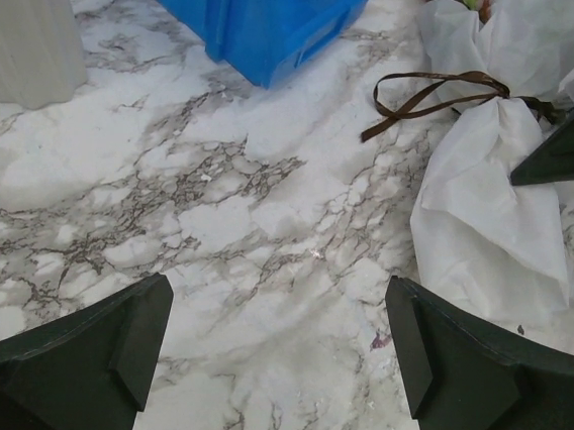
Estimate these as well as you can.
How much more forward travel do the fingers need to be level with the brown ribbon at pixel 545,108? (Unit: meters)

0.298 m.

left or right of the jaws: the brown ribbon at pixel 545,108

right

